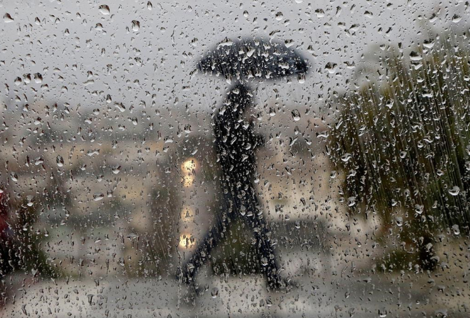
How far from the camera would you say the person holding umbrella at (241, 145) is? approx. 3.27 metres
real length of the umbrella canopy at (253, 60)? approx. 0.88 metres
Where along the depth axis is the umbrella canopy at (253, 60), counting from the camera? approx. 3.28 metres
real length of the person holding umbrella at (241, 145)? approx. 2.05 metres
